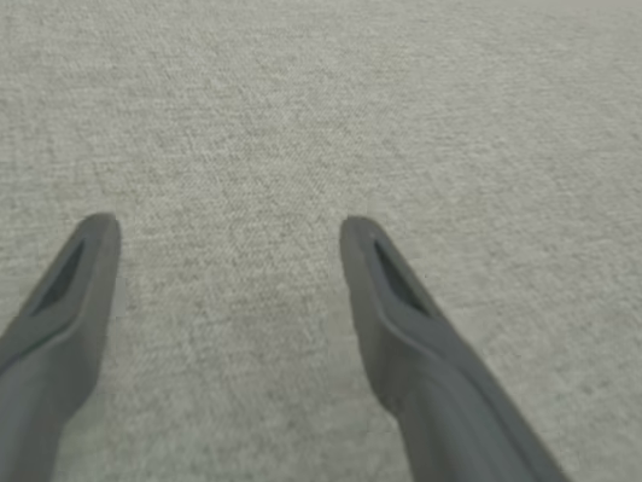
Input: Let me know the depth of point (123, 364).
Output: roughly 98mm
Input: What is the depth value of point (549, 174)?
Output: roughly 173mm
Input: Tell me how far into the scene point (533, 465) sits, measured from the camera.
Output: roughly 66mm
